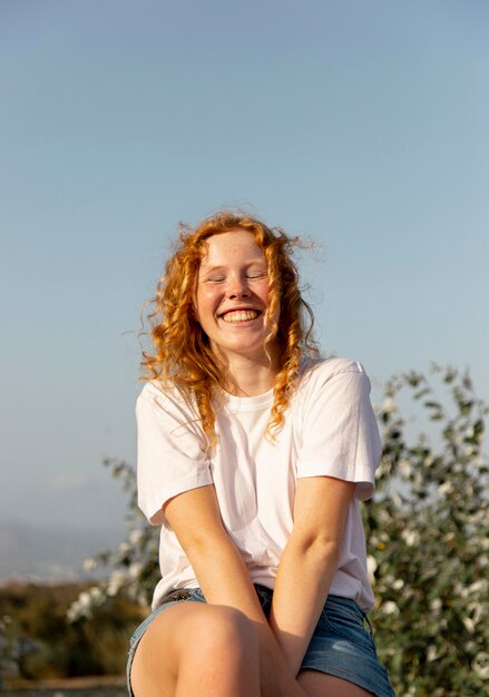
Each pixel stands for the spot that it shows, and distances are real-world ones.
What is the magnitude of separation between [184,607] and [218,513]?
0.35m

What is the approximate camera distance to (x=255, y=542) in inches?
93.7

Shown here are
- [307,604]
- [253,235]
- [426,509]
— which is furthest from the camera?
[426,509]

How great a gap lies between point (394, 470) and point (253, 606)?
7.80 feet

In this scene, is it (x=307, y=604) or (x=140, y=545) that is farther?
(x=140, y=545)

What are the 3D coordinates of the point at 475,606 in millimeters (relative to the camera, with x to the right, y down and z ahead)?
(914, 1022, 4012)

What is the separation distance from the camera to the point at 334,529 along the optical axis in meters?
2.31

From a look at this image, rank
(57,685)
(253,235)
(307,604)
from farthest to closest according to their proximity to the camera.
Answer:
(57,685) → (253,235) → (307,604)

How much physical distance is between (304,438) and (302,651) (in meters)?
0.51

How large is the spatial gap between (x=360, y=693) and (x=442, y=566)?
2.28m

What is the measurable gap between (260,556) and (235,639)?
0.49 meters

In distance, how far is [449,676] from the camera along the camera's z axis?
166 inches

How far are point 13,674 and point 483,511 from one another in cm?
434

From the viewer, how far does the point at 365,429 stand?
7.98ft

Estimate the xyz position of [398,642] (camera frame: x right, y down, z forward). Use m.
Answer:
(0.62, 1.19, 4.10)

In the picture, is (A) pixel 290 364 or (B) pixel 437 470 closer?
(A) pixel 290 364

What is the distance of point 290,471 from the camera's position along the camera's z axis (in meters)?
2.44

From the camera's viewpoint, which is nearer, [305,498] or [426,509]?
[305,498]

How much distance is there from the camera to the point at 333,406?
243 cm

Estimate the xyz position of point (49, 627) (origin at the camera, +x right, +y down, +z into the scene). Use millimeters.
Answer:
(-1517, 2172, 7879)

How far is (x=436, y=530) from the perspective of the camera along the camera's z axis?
14.4 feet

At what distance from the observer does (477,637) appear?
4148 millimetres

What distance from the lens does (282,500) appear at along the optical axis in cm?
242
